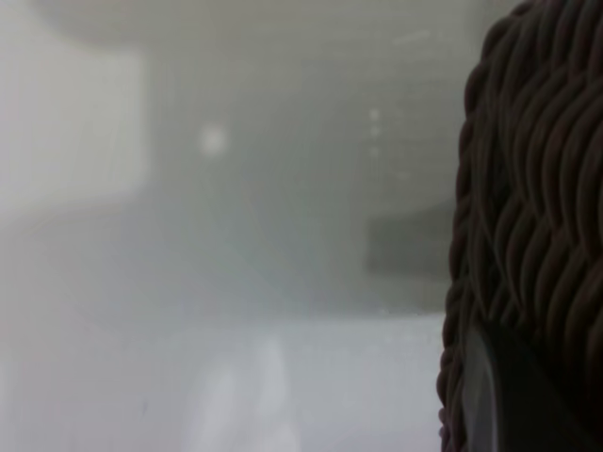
What is the distance between the camera and the spot at pixel (231, 277) in millimeters? Answer in a sentence.
Answer: The spot at pixel (231, 277) lies at roughly 210 mm from the camera.
How far away does the spot at pixel (237, 413) sit from the point where this was shot in millimeters? Answer in a sentence.
Answer: From where the picture was taken, the spot at pixel (237, 413) is about 222 mm away.
depth of the spot at pixel (426, 319)
Report lengths in millimeters. Answer in a sentence.
Answer: From the viewpoint of this photo, the spot at pixel (426, 319) is 232 mm away.
Work out how far the spot at pixel (250, 266) is from the camera's viewpoint. Report lengths in millimeters. Answer in a sentence.
Answer: From the lens, the spot at pixel (250, 266) is about 211 mm away.
When you look at this picture and think about how far things are from the camera, which would you say is nearer, the spot at pixel (276, 367) or the spot at pixel (129, 22)? Answer in a sentence.
Answer: Measured from the camera, the closer of the spot at pixel (276, 367) and the spot at pixel (129, 22) is the spot at pixel (129, 22).
From the camera, how far is the spot at pixel (79, 434) in millimeters? Answer in a sentence.
Answer: Judging by eye, the spot at pixel (79, 434) is 210 mm from the camera.
The spot at pixel (250, 266) is how far from the spot at pixel (231, 277) in millimeters? Answer in a sentence.
Answer: The distance of the spot at pixel (231, 277) from the spot at pixel (250, 266) is about 8 mm.
